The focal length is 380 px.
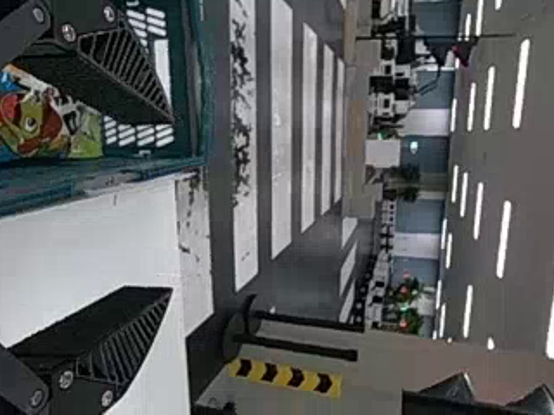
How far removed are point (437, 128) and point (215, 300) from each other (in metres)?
13.697

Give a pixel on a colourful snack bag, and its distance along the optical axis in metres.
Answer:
(33,121), 0.360 metres

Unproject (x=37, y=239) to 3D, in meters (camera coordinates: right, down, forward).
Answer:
(-0.264, 0.036, 0.430)

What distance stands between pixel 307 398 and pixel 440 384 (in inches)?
40.78

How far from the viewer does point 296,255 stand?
410.7cm

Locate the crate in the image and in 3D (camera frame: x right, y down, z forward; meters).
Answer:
(97, 173), at (-0.149, -0.028, 0.321)

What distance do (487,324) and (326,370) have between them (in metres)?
5.139

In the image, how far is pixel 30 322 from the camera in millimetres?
428

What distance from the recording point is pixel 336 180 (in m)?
5.982

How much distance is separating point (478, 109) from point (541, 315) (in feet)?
20.017

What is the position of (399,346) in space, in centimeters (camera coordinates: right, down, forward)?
(94.5, 107.8, 284.0)

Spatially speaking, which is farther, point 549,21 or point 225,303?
point 549,21

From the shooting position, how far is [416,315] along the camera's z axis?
10.106 m

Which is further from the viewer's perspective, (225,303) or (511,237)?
(511,237)

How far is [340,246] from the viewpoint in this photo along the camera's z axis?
264.99 inches

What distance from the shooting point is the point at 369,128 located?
940.2 cm

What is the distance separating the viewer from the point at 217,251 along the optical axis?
7.893 ft

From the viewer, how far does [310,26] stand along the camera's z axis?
4.065m

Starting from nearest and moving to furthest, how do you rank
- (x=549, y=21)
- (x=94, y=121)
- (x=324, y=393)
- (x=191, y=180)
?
1. (x=94, y=121)
2. (x=191, y=180)
3. (x=324, y=393)
4. (x=549, y=21)
